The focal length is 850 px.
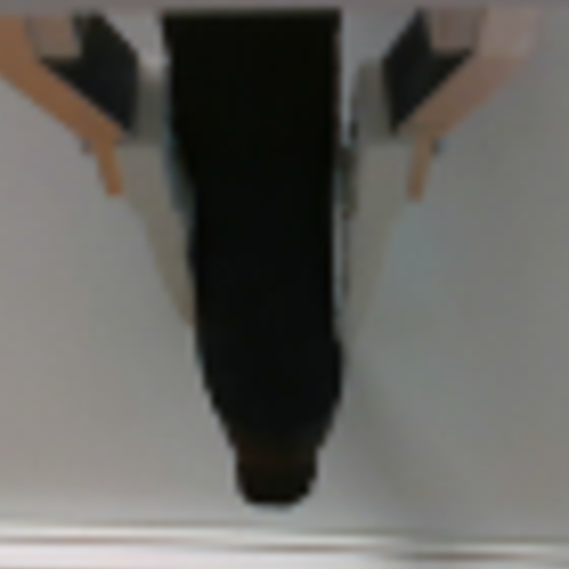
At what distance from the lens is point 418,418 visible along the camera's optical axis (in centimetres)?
30.2

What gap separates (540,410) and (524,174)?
87 millimetres

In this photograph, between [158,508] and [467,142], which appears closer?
[467,142]

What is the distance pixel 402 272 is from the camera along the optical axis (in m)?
0.276

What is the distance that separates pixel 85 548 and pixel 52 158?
6.36 inches

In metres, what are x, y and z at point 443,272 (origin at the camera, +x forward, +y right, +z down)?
(0.278, 0.052, -0.004)

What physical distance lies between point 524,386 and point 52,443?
0.582 ft

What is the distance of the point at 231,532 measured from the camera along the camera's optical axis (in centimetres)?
34.2

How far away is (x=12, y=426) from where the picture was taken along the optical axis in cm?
32.9

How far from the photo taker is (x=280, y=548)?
336 mm

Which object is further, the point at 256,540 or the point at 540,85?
the point at 256,540

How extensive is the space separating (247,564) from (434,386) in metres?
0.109

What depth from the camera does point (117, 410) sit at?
32.2 centimetres

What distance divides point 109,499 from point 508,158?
7.98 inches

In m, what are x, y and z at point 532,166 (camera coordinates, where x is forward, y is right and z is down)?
(0.258, 0.075, -0.036)

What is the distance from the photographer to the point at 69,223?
0.947ft

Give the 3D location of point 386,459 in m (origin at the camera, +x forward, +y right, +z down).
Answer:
(0.314, 0.037, 0.064)

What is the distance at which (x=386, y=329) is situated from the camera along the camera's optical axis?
0.287 m

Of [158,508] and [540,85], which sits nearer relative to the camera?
[540,85]

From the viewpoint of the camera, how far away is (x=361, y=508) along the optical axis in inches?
12.98

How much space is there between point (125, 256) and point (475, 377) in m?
0.126
